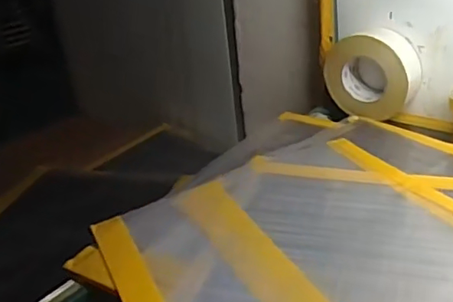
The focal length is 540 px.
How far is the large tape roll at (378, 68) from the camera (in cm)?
86.6
